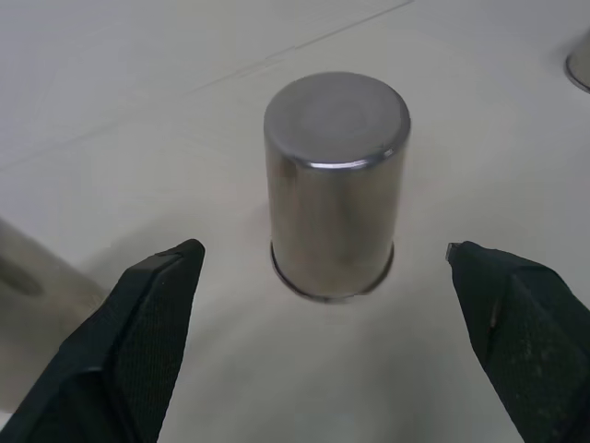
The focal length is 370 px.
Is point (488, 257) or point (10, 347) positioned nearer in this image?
point (488, 257)

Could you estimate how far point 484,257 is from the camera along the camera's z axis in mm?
83

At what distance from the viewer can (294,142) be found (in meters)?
0.108

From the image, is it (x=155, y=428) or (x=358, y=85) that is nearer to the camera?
(x=155, y=428)

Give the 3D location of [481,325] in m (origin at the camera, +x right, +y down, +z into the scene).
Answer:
(0.042, 0.023, 0.082)

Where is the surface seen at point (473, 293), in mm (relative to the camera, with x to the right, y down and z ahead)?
(43, 17, 86)

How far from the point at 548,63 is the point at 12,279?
1.094 feet

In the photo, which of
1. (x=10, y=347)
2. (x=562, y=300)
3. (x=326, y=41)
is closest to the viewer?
(x=562, y=300)

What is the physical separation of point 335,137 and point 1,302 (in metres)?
0.117

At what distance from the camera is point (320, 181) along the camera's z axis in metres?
0.107

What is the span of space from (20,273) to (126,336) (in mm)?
89

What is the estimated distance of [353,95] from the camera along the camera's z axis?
11.6cm

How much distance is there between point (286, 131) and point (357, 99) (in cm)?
2.6

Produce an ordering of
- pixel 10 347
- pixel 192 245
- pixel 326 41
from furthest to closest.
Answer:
pixel 326 41 → pixel 10 347 → pixel 192 245

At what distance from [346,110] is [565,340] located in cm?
8.2

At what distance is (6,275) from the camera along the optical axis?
115mm

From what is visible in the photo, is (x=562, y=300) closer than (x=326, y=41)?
Yes

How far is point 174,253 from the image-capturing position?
89 mm

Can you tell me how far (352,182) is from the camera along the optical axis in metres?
0.107

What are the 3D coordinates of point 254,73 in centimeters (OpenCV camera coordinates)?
(-3.0, -11.2, 27.2)

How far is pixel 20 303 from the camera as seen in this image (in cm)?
12.1

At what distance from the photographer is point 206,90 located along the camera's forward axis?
0.872 ft
